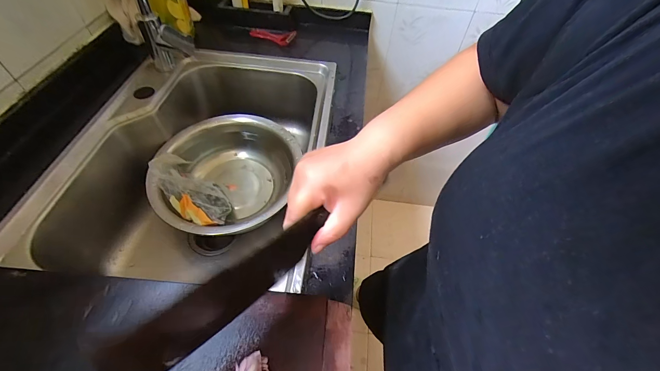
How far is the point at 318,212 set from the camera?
0.27 meters

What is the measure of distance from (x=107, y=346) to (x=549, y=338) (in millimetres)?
388

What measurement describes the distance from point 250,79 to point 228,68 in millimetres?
55

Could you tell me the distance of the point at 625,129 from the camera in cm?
15.0

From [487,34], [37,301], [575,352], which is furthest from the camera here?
[37,301]

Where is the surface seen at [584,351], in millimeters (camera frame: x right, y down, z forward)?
(113, 73, 133)

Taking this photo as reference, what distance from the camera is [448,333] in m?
0.21

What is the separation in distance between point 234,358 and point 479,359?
247 mm

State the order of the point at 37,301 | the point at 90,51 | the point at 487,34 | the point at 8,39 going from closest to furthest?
the point at 487,34
the point at 37,301
the point at 8,39
the point at 90,51

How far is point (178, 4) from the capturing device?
68.0cm

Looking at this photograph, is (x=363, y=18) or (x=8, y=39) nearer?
(x=8, y=39)

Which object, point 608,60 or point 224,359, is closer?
point 608,60

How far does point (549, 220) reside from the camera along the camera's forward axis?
165 millimetres

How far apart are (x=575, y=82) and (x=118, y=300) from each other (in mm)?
458

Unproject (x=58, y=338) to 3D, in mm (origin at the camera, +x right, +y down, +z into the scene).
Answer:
(-286, 161, 318)

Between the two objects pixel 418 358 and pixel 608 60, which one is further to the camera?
pixel 418 358

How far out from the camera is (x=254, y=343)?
1.060 ft

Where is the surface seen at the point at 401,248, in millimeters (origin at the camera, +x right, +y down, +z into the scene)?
(317, 280, 1337)

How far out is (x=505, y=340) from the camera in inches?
6.37

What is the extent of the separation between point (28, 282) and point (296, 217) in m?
0.34

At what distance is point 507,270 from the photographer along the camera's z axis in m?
0.17

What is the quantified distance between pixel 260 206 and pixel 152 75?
0.37 meters

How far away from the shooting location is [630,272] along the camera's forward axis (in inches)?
5.29
